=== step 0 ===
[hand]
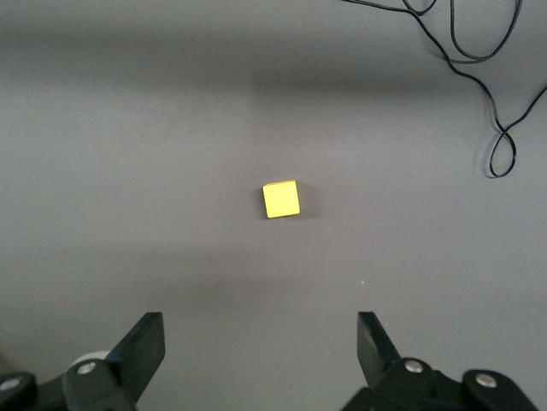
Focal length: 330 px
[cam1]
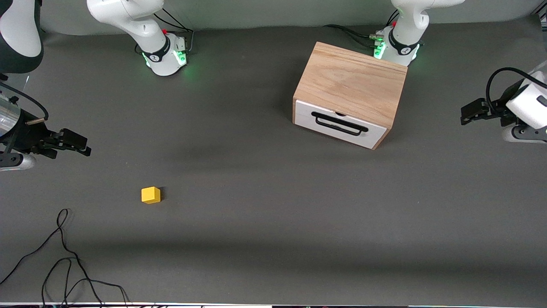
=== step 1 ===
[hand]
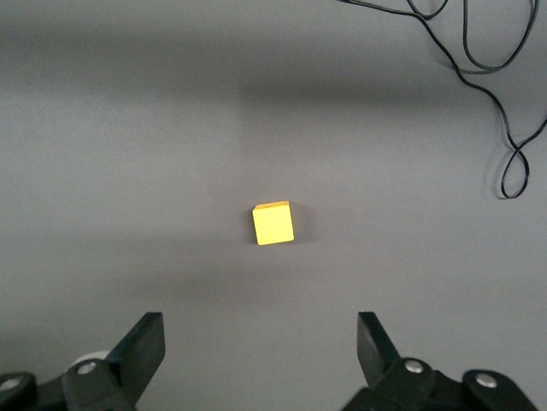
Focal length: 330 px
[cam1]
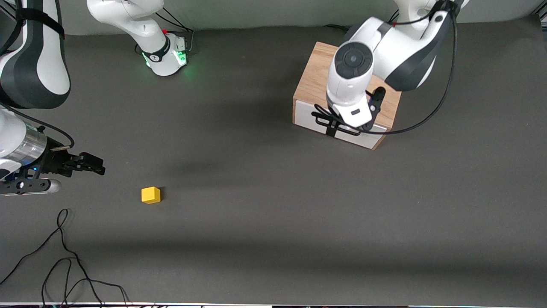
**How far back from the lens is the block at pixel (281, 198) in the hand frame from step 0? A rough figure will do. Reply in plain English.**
The depth of the block at pixel (281, 198) in the hand frame from step 0 is 50 centimetres.

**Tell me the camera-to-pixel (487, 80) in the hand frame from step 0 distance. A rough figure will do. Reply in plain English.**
In camera coordinates, pixel (487, 80) in the hand frame from step 0 has a depth of 52 centimetres.

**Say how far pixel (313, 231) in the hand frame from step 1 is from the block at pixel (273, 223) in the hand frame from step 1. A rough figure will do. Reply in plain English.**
The real-world distance between pixel (313, 231) in the hand frame from step 1 and the block at pixel (273, 223) in the hand frame from step 1 is approximately 8 centimetres.

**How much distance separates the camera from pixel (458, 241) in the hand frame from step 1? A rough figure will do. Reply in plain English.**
The estimated depth of pixel (458, 241) in the hand frame from step 1 from the camera is 50 centimetres.

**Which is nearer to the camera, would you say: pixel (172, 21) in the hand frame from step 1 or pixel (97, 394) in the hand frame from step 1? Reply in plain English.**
Comparing pixel (172, 21) in the hand frame from step 1 with pixel (97, 394) in the hand frame from step 1, the nearer to the camera is pixel (97, 394) in the hand frame from step 1.

